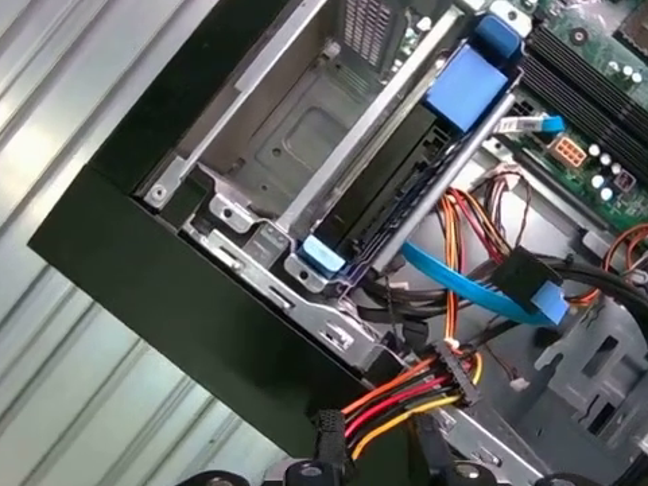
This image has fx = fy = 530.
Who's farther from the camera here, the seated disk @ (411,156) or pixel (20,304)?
Pixel (20,304) sits farther back.
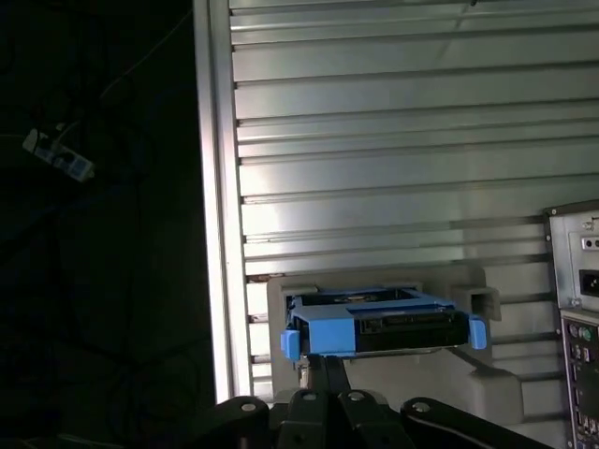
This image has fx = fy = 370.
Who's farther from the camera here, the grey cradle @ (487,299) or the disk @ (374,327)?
The grey cradle sits farther back.
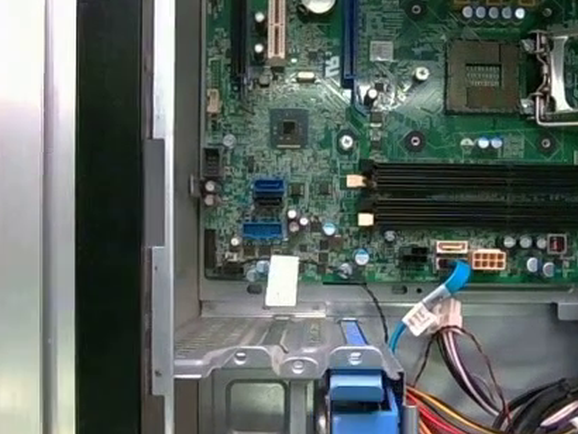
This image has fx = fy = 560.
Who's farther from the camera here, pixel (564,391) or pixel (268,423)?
Pixel (268,423) sits farther back.
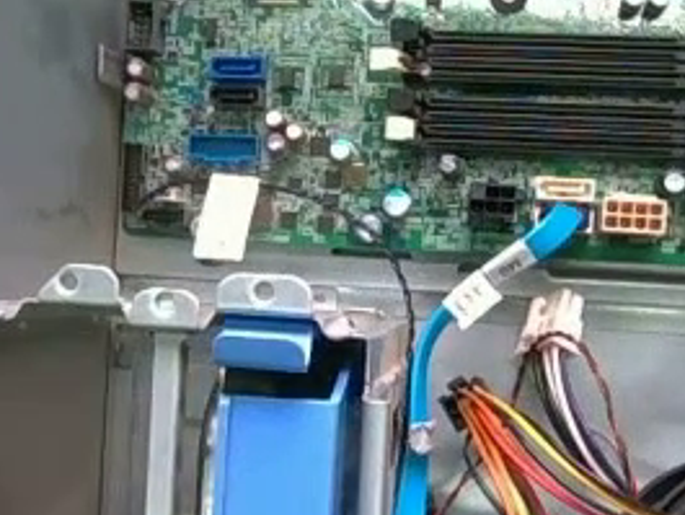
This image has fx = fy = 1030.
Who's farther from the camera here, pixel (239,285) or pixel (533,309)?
Pixel (533,309) sits farther back.
